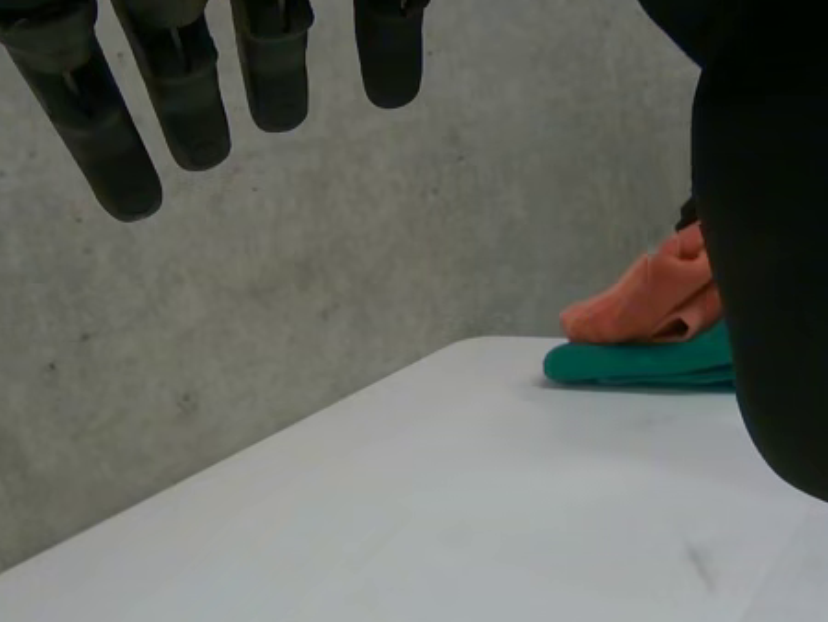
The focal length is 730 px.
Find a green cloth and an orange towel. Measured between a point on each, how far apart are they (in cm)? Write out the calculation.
Green cloth: pixel (696, 363), depth ≈ 63.8 cm
Orange towel: pixel (663, 302), depth ≈ 65.0 cm
Offset in the image plane ≈ 6.0 cm
Depth offset = 65.0 - 63.8 = 1.2 cm
Straight-line distance = √(offset in the image plane² + depth offset²) = √(6.0² + 1.2²) = 6.1 cm
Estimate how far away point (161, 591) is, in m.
0.516
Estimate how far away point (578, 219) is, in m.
1.248
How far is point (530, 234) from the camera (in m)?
1.146
